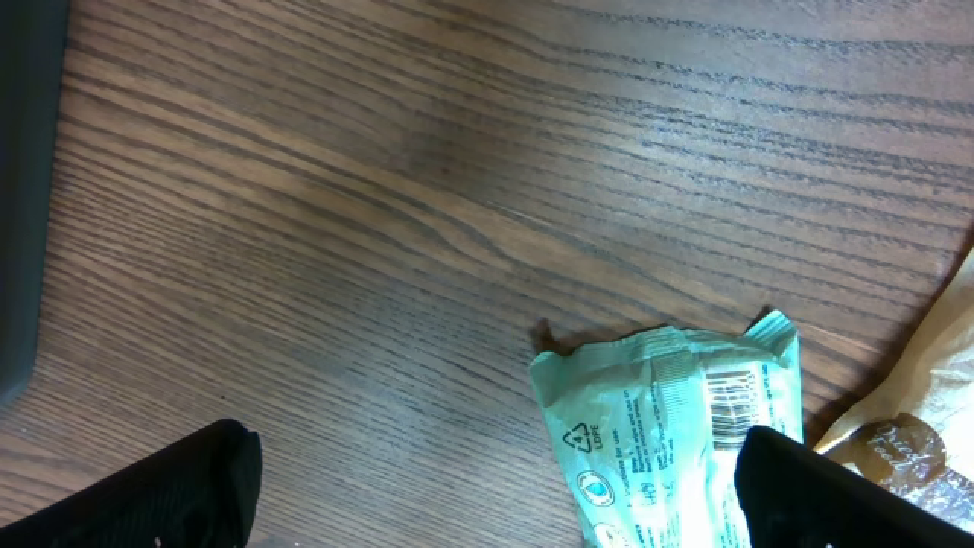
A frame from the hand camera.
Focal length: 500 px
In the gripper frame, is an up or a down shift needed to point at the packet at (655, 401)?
down
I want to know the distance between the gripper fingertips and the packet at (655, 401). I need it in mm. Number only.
76
